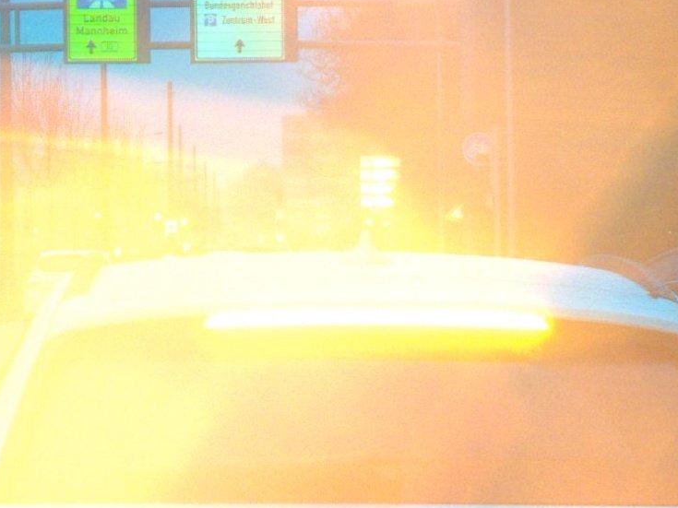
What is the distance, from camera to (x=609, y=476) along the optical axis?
4868mm

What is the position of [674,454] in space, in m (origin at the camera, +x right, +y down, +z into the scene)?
(0.52, 0.31, 4.91)

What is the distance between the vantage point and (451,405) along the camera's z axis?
4.91 meters

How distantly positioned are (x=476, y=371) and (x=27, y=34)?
64759 millimetres

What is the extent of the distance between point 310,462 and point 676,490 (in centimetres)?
58

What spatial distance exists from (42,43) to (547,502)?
64855mm

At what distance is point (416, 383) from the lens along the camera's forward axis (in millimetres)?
4959

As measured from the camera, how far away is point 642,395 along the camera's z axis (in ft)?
16.1

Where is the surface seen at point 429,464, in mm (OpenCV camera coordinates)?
(140, 324, 4911)

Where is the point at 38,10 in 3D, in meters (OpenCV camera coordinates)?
(-6.58, -5.30, 69.15)

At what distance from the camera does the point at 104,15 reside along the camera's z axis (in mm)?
69184

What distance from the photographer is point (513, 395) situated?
492 centimetres

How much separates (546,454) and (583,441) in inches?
2.4

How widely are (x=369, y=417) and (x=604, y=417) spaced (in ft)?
1.21

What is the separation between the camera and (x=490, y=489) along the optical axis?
193 inches

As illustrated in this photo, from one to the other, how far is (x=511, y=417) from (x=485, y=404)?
5cm

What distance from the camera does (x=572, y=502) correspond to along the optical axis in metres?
4.92

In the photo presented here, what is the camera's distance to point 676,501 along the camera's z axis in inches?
193
